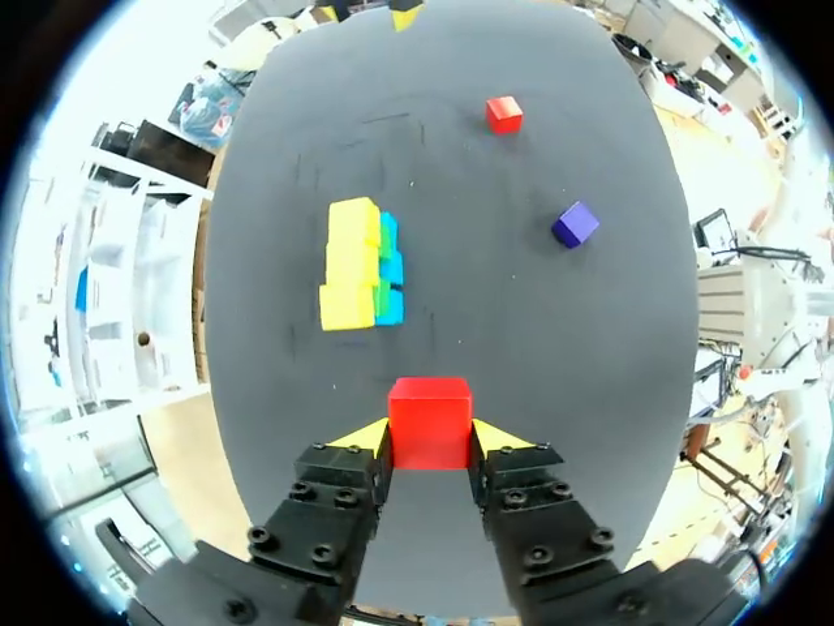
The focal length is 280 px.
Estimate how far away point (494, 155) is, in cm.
24.8
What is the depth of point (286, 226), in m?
0.287
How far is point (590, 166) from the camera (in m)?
0.231
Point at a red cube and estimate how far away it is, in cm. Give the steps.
Location: (429, 408)
Opposite edges: (388, 423), (472, 423)
Size in the image = 472 - 388 = 84 px
True size: about 3.4 cm
Depth = focal length * true size / size in the image = 280 * 3.4 / 84 = 11.3 cm
